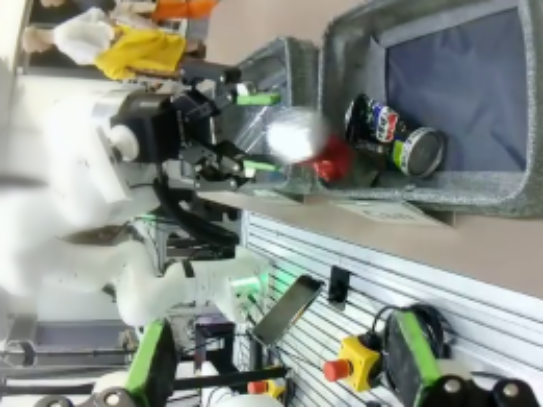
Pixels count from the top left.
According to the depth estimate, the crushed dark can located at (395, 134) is 41 centimetres from the camera.
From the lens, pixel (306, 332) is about 90 centimetres away.
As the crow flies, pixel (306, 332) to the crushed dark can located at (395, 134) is 62 centimetres.
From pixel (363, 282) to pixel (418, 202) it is 36 centimetres.
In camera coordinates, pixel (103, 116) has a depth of 43 centimetres.
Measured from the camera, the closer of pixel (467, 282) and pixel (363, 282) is pixel (467, 282).
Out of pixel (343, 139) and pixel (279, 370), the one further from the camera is pixel (279, 370).
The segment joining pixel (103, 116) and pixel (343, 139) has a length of 29 centimetres.
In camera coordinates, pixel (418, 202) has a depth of 41 centimetres.
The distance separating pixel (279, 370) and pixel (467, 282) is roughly 42 centimetres.
